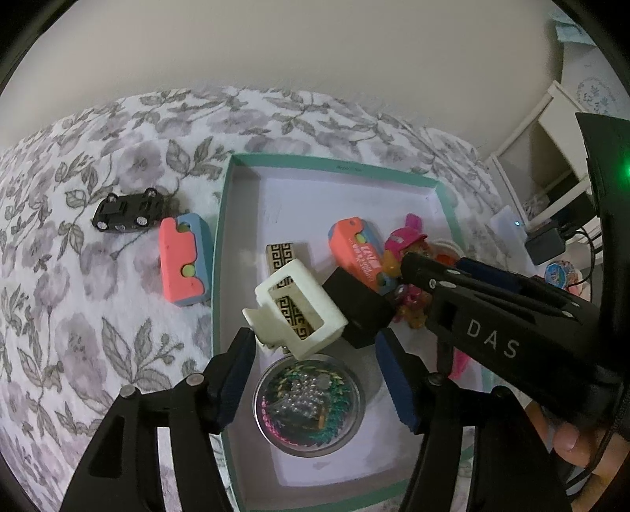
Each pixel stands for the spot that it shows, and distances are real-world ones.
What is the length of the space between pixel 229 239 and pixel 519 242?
1.253 feet

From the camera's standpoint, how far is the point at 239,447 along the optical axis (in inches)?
5.22

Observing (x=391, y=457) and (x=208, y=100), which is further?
(x=208, y=100)

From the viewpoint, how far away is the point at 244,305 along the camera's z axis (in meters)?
0.173

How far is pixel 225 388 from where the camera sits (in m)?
0.073

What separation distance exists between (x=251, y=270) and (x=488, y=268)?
0.178 m

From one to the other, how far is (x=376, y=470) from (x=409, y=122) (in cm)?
47.8

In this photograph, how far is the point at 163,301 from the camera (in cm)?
16.1

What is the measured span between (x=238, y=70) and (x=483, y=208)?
43.4 centimetres

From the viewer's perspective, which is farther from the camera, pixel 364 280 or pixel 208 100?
pixel 208 100

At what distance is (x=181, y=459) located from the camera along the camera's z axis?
4.0 centimetres

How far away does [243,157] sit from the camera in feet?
0.631

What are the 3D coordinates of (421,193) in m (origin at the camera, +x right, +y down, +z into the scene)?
(0.128, -0.092, 0.258)

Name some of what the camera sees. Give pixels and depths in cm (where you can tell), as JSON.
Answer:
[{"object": "teal-rimmed tray", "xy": [221, 256], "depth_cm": 16.4}, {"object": "black toy car", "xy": [128, 211], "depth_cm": 15.6}, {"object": "black cube", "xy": [358, 311], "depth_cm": 14.8}, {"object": "puppy", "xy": [406, 252]}, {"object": "round clear bead case", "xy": [307, 410]}]

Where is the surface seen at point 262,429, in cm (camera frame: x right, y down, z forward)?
(-3.1, 9.5, 12.1)

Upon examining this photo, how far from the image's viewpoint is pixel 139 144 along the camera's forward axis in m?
0.195

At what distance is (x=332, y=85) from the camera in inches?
11.83

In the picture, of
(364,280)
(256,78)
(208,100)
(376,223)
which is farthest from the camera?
(256,78)
